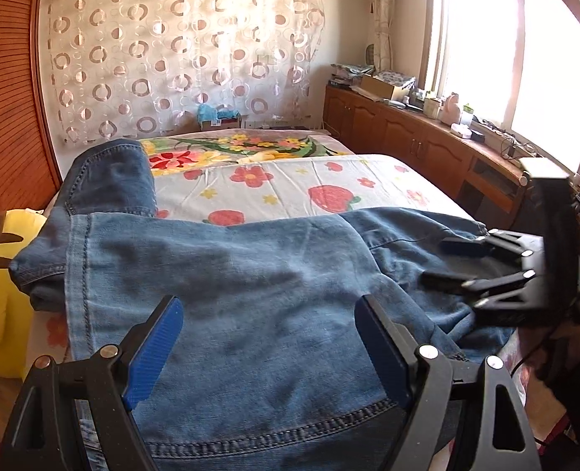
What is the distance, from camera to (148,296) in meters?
0.162

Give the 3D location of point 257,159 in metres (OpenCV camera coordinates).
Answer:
(-0.137, -0.330, 1.081)

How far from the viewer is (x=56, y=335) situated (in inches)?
6.03

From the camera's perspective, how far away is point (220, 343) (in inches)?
6.49

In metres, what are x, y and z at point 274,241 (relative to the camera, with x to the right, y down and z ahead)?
(-0.014, 0.006, 0.239)

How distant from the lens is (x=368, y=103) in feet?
5.325

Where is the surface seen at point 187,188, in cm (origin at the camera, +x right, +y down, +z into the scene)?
(-14.9, -6.9, 35.5)

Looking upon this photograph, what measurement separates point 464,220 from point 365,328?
381 mm

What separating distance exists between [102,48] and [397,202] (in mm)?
2025

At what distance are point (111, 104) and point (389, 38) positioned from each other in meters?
2.204

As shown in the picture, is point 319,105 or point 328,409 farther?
point 319,105

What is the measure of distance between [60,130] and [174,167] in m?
1.402

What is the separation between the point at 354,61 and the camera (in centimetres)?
187.9

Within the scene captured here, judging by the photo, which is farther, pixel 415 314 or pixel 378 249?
pixel 378 249

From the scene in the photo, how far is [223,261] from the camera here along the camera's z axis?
193mm

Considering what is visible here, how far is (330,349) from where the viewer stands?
174 millimetres

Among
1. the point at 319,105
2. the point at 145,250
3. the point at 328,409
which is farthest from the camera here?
the point at 319,105

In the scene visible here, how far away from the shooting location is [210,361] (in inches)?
6.02

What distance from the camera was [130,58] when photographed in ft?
4.048

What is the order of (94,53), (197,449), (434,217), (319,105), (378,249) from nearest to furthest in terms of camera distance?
(197,449) < (378,249) < (434,217) < (94,53) < (319,105)

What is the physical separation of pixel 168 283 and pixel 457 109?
1756mm

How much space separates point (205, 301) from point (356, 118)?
194.0 centimetres

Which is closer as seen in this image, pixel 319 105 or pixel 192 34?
pixel 192 34
